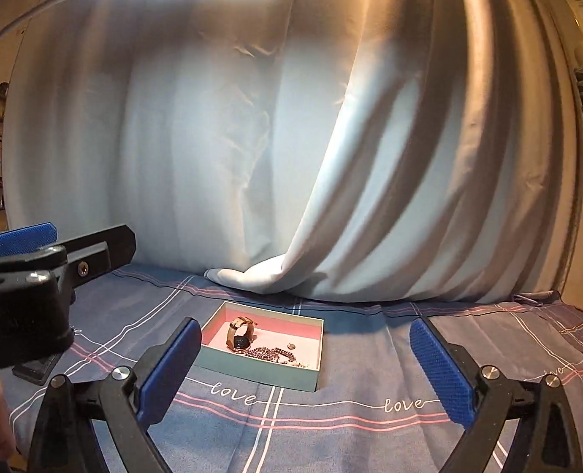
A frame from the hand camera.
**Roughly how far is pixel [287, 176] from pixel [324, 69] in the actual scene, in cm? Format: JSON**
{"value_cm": 23.8}

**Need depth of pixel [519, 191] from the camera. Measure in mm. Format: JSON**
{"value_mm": 493}

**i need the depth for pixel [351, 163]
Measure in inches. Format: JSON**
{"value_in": 16.2}

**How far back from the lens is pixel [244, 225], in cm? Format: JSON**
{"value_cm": 65.5}

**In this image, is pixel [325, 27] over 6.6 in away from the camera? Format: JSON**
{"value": true}

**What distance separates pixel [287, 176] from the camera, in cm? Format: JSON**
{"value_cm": 52.3}

